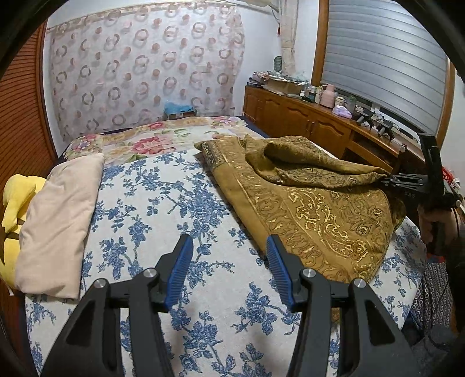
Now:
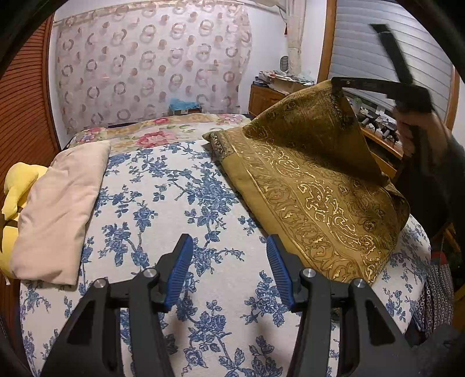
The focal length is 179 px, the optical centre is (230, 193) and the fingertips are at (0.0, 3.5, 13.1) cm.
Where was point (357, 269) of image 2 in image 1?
[347, 278]
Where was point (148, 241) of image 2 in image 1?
[143, 256]
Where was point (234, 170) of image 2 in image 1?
[225, 180]
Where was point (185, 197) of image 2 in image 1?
[177, 210]
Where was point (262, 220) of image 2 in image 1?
[253, 231]
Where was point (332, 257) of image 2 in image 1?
[322, 266]
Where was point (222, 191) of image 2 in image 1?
[213, 203]
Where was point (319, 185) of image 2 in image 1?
[310, 193]
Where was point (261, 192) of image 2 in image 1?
[252, 203]
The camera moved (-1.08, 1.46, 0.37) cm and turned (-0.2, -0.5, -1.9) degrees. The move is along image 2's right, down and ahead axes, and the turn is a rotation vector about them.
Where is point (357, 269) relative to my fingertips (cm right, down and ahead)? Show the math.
Same point in image 1: (347, 278)
Lens distortion: too large to triangulate
Estimated depth ≈ 13.4 cm
Right of the camera ≈ 12.7 cm
Down from the camera ≈ 7.7 cm
From the fingertips = (right, down, depth) − fingertips = (12.7, 7.7, 13.4) − (0.0, 3.5, 13.1) = (12.7, 4.2, 0.3) cm
Between the fingers? no
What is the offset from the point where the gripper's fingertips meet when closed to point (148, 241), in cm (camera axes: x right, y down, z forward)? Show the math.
Same point in image 1: (143, 256)
Lens distortion: too large to triangulate
Estimated depth ≈ 17.6 cm
Right of the camera ≈ -8.9 cm
Down from the camera ≈ 5.3 cm
From the fingertips = (right, down, depth) − fingertips = (-8.9, 5.3, 17.6) − (0.0, 3.5, 13.1) = (-8.9, 1.8, 4.5) cm
Between the fingers? no
